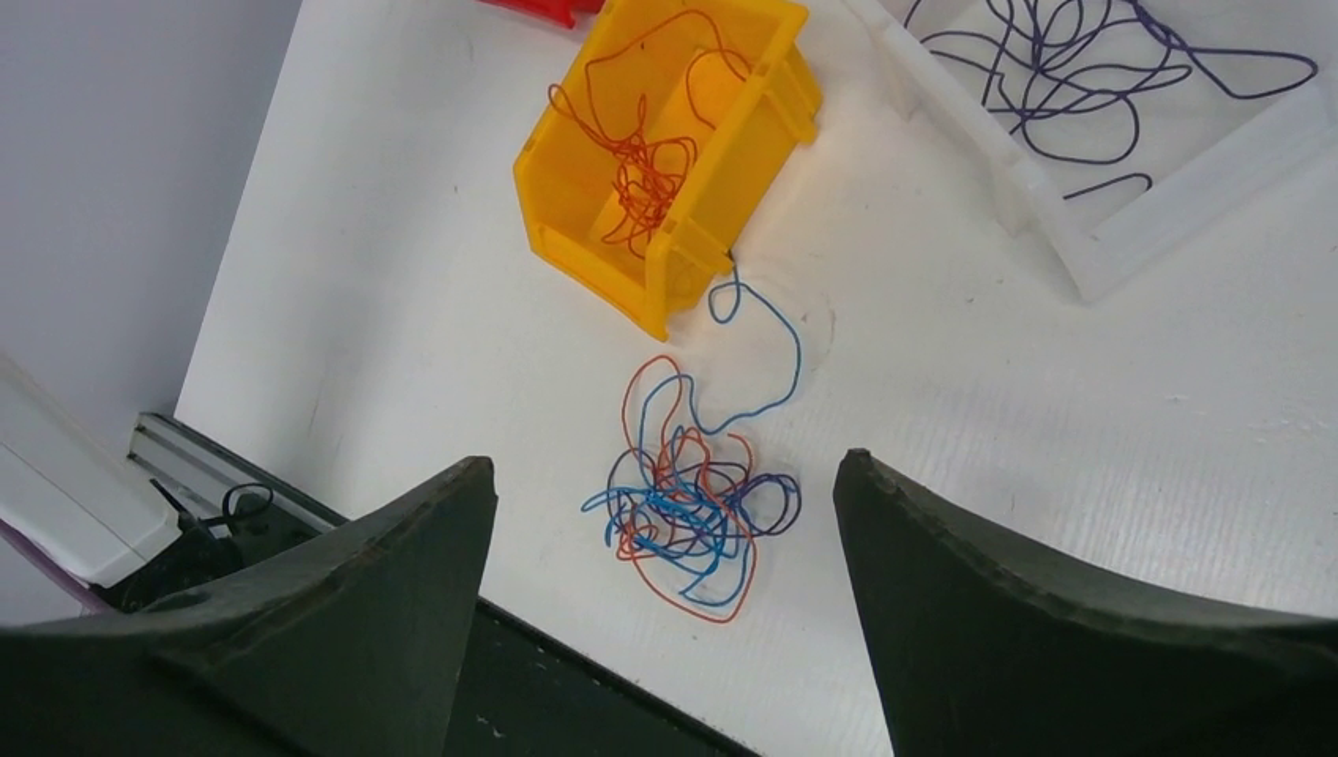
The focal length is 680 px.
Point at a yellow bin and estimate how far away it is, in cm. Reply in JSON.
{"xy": [657, 71], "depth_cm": 41.8}
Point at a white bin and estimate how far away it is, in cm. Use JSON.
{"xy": [1218, 145], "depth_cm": 27.1}
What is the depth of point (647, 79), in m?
0.416
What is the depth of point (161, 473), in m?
0.661
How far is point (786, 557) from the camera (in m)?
0.368
